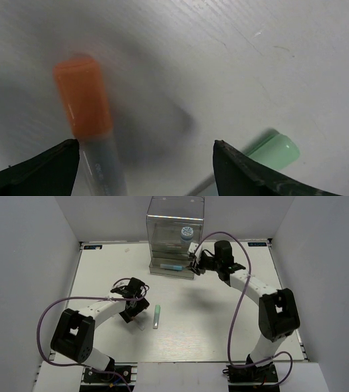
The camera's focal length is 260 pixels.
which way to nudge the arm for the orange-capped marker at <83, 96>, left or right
Left

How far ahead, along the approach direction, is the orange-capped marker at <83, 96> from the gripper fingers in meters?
0.015 m

